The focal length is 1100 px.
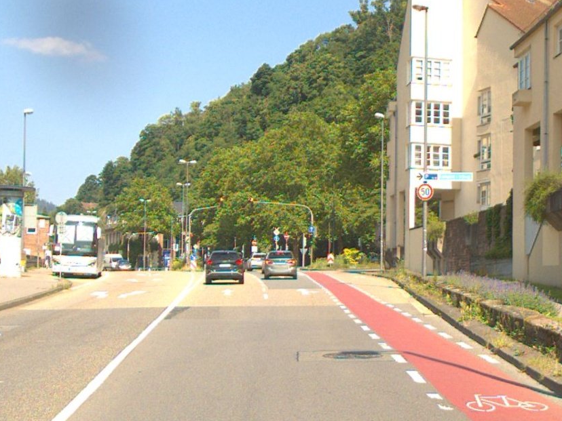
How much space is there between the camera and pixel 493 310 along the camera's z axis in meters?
19.6

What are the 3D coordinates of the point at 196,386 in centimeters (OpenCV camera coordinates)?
(-94, 187, 1211)

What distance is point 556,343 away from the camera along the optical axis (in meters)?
14.3

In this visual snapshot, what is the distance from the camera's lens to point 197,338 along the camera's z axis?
1844 centimetres

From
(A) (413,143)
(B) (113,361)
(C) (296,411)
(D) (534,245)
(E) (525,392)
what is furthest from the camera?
(A) (413,143)

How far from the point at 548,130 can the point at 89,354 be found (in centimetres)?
2743

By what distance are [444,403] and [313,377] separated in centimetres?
241

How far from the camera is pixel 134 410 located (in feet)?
33.9

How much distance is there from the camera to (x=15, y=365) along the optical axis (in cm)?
1482

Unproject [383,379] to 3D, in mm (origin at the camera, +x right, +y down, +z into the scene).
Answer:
(1199, 1894, 12858)

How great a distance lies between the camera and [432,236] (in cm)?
6147

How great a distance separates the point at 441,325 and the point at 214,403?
10616mm

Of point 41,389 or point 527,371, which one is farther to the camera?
point 527,371

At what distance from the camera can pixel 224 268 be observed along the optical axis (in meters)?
49.5

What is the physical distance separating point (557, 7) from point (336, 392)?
98.2 feet

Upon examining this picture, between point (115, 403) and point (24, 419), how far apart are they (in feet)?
3.88

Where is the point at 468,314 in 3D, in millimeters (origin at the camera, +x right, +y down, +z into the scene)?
(3521, 1859, 20522)

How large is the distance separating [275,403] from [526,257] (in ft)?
110

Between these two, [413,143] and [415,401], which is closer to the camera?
[415,401]

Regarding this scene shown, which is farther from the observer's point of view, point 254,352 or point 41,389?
point 254,352

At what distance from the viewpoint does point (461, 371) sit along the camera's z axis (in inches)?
530

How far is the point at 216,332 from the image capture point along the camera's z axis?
19.7 m

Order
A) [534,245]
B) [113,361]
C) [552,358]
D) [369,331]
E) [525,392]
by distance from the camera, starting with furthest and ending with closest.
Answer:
1. [534,245]
2. [369,331]
3. [113,361]
4. [552,358]
5. [525,392]
